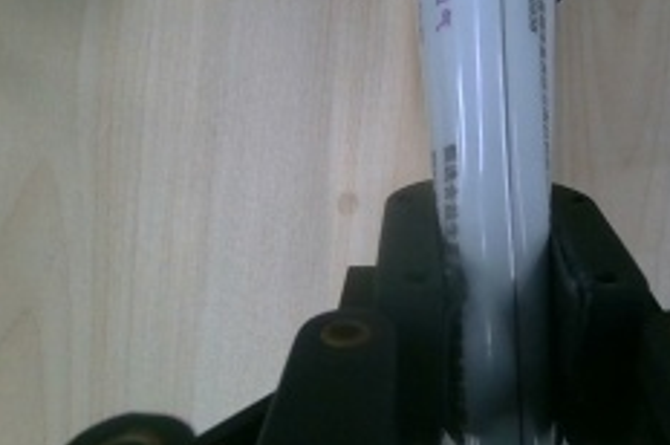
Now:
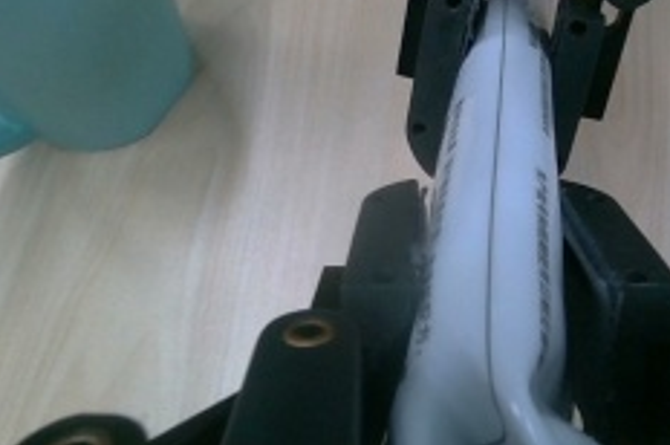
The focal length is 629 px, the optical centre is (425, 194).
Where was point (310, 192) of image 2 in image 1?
out of view
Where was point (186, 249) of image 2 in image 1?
[72, 57]
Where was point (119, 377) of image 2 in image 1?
[13, 215]
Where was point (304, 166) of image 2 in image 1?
out of view
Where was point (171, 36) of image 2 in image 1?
out of view
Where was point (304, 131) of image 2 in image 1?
out of view
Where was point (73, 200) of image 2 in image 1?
out of view
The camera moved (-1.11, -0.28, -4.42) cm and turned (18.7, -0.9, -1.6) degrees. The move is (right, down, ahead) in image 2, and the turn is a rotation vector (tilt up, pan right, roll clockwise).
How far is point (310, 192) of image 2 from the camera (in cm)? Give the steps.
Same point in image 1: out of view, so can't triangulate
Depth by eye ≈ 24.0 cm
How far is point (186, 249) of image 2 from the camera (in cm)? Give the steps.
Same point in image 1: (72, 57)
Lens distortion: small
Without the rotation = (72, 57) rotated by (-18.7, 0.9, 1.6) degrees = (92, 256)
Disparity in x = 92 − 186 = -94 px
Pixels from centre = 92 − 425 = -333 px
Depth = (focal length × move right − pixels from centre × move ahead) / disparity = (629 × (-1.11) − (-333) × (-4.42)) / (-94) = (-698.19 − 1471.86) / (-94) = -2170.05 / (-94) = 23.1 cm
